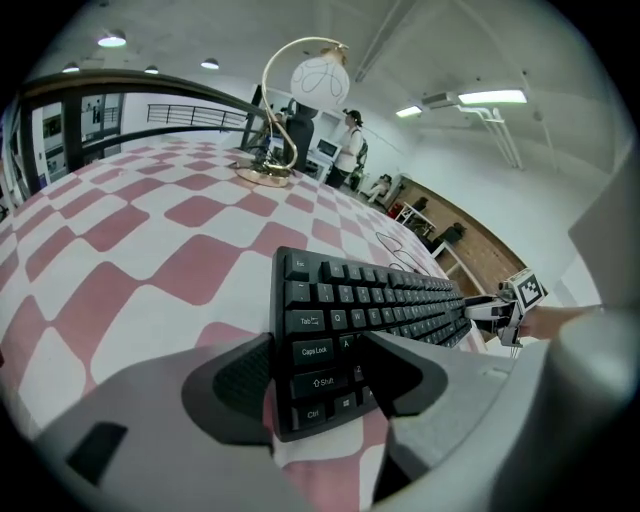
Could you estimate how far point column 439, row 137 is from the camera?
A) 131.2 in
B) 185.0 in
A
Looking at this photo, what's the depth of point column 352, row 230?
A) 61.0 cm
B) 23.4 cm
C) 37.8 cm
C
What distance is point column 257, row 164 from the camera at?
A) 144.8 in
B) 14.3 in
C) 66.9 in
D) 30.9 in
B
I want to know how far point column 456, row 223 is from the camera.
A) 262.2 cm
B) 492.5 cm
A
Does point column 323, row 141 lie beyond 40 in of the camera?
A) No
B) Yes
B
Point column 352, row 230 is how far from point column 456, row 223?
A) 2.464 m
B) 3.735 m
B
